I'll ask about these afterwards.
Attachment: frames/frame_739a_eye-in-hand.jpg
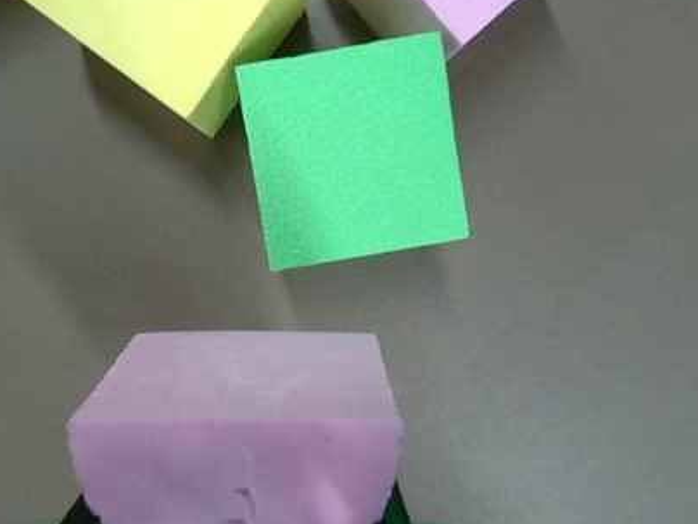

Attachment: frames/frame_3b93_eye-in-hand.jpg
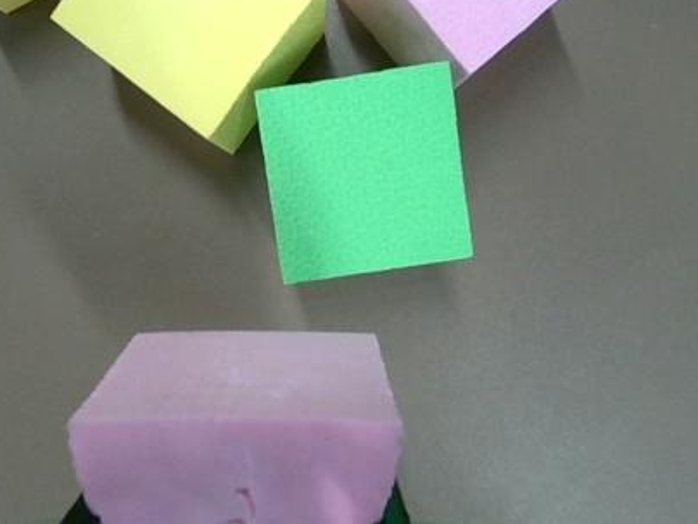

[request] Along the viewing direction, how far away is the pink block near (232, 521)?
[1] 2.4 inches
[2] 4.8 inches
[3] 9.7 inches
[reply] 2
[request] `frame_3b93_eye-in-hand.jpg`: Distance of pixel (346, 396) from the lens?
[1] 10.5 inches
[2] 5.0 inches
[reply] 2
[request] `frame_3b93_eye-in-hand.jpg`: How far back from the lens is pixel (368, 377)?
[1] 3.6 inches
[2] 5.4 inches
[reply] 2
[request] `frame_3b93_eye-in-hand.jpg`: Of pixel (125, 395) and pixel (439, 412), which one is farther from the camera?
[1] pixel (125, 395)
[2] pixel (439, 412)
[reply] 2
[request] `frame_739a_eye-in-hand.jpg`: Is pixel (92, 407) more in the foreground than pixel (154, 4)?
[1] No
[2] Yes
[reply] 2
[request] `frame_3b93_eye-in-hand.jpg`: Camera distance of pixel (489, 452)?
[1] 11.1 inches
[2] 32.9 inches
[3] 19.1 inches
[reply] 1
